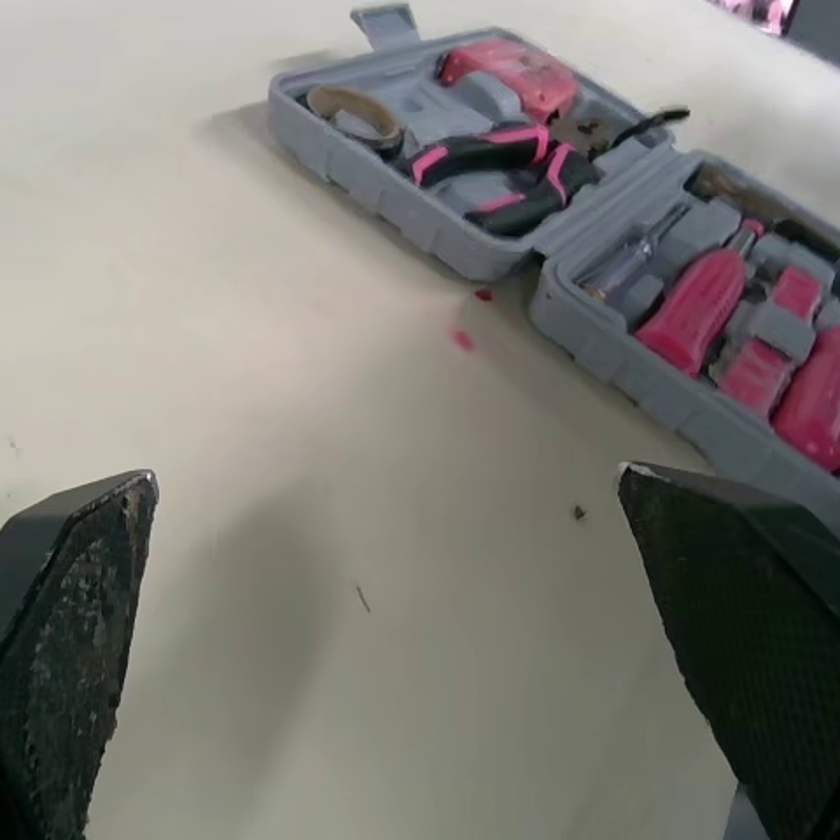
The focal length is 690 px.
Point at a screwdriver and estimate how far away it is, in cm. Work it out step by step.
Position in the image: (692, 319)
Edges: (685, 273), (732, 306)
Apparent size = √((732 − 685)² + (306 − 273)²) = 57 px
Physical size ≈ 2.0 cm
Distance from the camera = focal length × physical size / apparent size = 690 × 2.0 / 57 = 24.2 cm
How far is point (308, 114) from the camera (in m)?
0.246
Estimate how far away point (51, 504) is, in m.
0.080
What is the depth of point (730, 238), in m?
0.290
